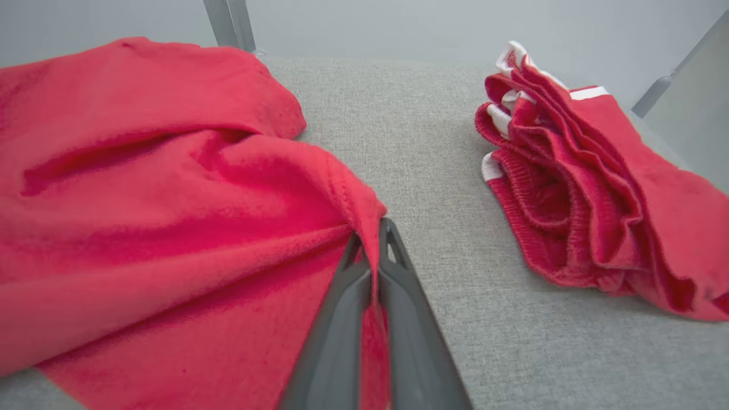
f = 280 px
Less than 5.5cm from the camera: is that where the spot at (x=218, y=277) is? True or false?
false

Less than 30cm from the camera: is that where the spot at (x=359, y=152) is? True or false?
true

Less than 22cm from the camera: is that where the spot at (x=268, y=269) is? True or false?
true

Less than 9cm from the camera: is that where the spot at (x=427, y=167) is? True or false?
false

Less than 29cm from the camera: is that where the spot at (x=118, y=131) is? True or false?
true

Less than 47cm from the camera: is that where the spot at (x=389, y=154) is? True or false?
true

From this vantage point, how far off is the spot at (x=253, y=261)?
12.7cm

